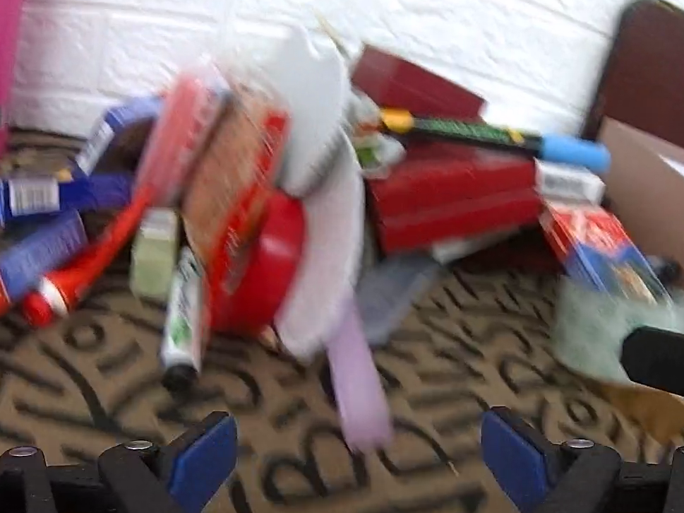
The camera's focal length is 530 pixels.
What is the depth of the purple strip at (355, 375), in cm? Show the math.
Real span ≈ 2.0 cm
Edge pixels: (332, 381), (376, 371)
Span in the image = √((376 − 332)² + (381 − 371)²) = 45 px
Depth = focal length × real span / span in the image = 530 × 2.0 / 45 = 23.6 cm
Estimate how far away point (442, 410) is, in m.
0.246
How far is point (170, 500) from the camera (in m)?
0.076
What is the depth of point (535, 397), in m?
0.271
